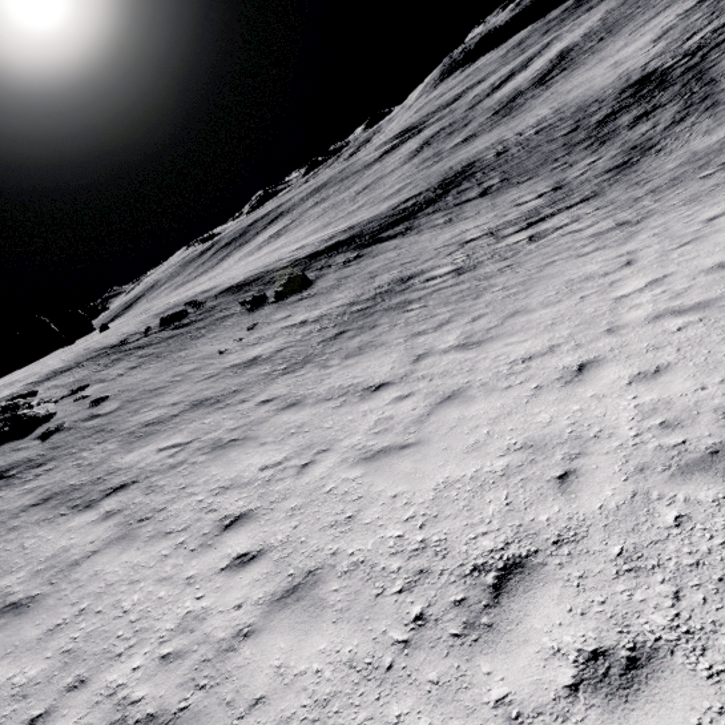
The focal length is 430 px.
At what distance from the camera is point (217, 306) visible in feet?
89.7

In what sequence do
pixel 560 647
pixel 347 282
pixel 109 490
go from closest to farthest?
pixel 560 647
pixel 109 490
pixel 347 282

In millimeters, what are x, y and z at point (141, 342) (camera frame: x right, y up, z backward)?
(-12853, 1191, -24485)

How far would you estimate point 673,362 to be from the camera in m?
5.95

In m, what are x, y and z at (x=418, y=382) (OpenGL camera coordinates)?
(1.16, -0.41, -8.96)

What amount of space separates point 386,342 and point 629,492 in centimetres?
863

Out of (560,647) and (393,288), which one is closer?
(560,647)

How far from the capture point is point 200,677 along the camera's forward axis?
4.03m

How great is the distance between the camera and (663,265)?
9.59 m

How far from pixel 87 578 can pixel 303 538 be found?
3.57m

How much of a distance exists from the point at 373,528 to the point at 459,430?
85.3 inches

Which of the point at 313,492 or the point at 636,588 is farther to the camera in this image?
the point at 313,492

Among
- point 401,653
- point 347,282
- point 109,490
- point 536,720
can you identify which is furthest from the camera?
point 347,282

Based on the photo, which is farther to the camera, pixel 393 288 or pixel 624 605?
pixel 393 288

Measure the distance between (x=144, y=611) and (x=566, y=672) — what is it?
4736 millimetres

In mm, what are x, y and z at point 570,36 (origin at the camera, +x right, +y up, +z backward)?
(31385, 49467, -64022)

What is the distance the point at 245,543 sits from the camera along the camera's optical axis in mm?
5820

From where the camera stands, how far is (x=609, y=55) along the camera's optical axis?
43107 millimetres

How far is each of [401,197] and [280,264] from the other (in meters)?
13.7

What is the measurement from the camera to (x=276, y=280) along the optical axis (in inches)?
1144

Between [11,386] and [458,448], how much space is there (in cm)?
3121

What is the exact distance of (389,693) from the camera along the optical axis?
3.29 m

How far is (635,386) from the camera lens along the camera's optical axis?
5806 mm
